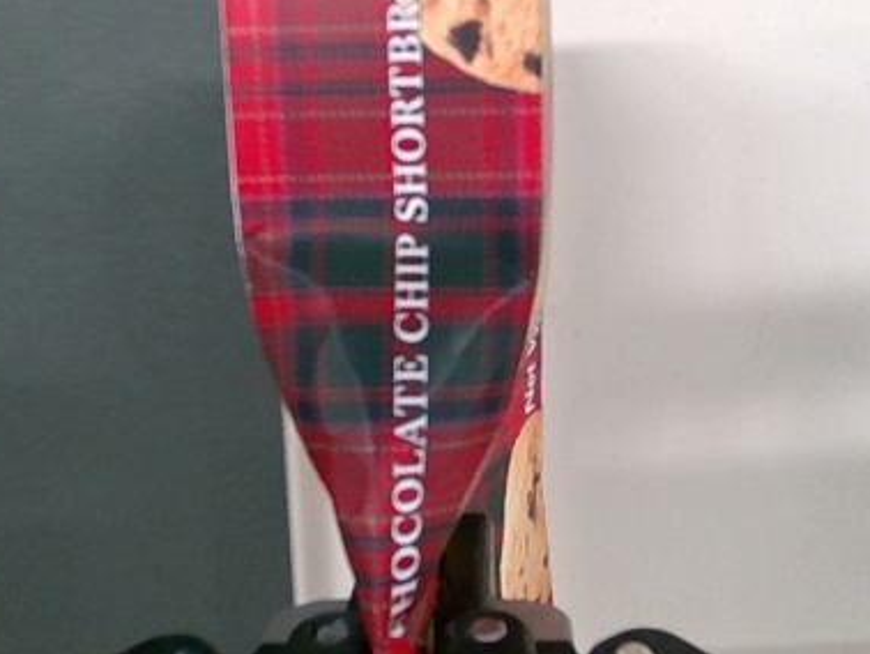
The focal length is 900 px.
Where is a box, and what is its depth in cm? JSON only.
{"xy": [397, 229], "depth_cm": 10.8}
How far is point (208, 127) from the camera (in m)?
0.274
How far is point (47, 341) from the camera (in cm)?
28.1
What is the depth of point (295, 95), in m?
0.105
